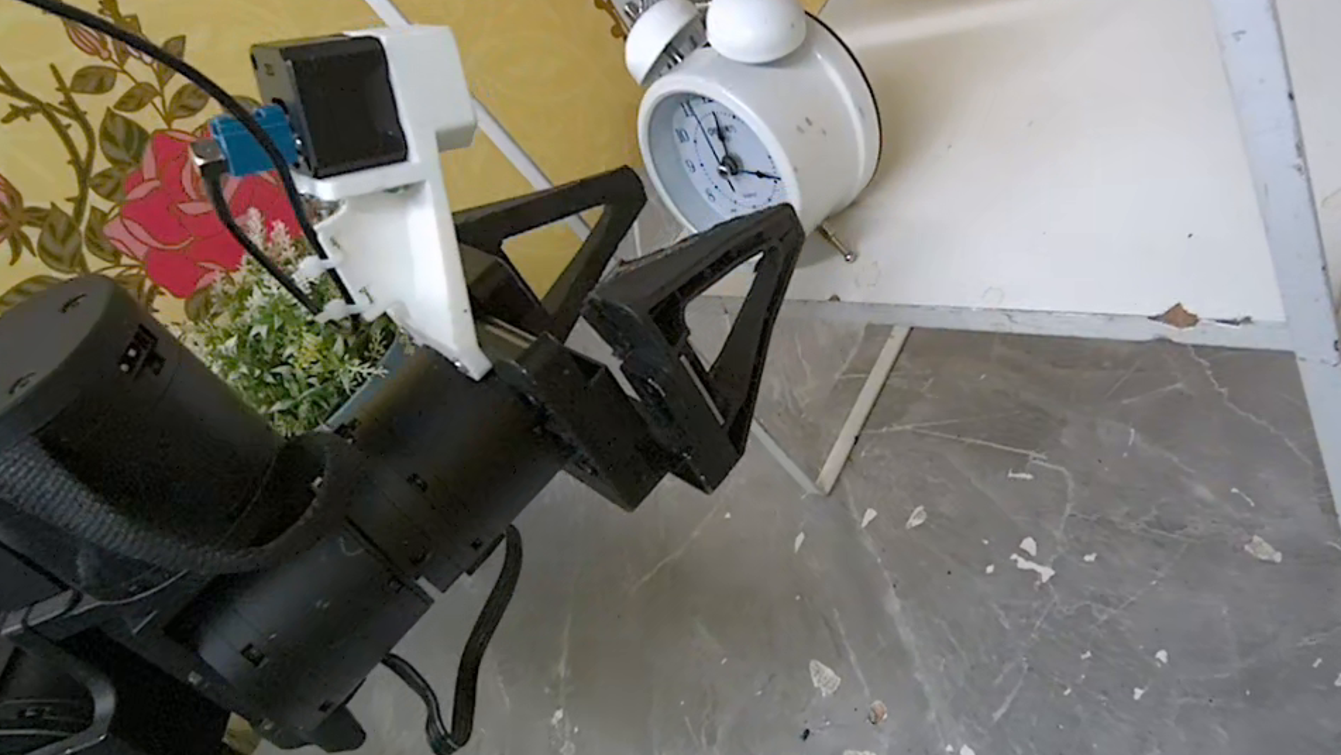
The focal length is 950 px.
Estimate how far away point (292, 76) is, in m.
0.230
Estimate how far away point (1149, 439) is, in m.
0.446
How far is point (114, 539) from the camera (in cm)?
20.4
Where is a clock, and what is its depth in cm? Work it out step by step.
Position in the image: (756, 105)
Endpoints: (638, 134), (868, 83)
Size in the image = sqrt((868 - 638)^2 + (134 - 83)^2) = 236 px
True size ≈ 8.9 cm
Distance from the camera = focal length * true size / size in the image = 950 * 8.9 / 236 = 35.8 cm
